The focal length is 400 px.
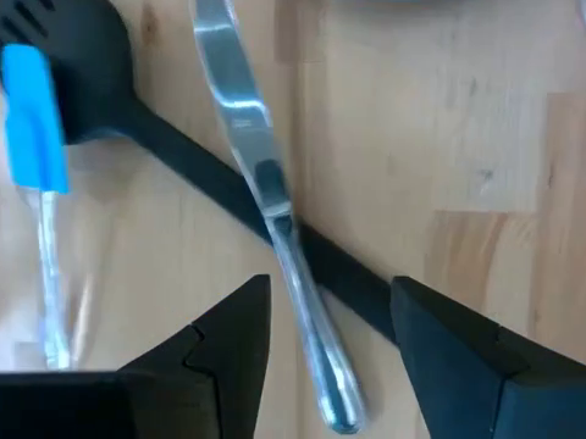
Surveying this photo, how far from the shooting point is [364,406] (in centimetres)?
18.3

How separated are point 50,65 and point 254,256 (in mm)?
120

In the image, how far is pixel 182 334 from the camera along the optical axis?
0.234 ft

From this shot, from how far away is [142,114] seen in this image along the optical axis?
17.3cm

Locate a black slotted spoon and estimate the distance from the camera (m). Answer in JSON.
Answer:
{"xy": [73, 61], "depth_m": 0.166}

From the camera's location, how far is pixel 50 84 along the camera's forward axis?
0.158m

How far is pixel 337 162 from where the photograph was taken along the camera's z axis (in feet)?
0.572

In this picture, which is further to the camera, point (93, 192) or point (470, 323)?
point (93, 192)

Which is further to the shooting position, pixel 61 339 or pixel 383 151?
pixel 61 339

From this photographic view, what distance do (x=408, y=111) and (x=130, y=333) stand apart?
17.5cm

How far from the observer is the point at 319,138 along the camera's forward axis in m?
0.175

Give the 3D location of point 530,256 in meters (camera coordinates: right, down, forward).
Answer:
(0.098, 0.015, 0.162)

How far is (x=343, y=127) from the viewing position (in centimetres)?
17.2

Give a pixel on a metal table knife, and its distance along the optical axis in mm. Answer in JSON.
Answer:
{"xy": [269, 207], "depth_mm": 170}

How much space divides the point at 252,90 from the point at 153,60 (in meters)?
0.053

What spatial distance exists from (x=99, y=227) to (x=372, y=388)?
15.7 centimetres

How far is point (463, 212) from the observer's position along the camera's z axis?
0.166 metres

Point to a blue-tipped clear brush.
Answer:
(34, 116)

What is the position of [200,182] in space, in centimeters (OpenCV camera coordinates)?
(-4.1, -1.7, 17.8)

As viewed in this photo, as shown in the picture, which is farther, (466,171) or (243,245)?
(243,245)
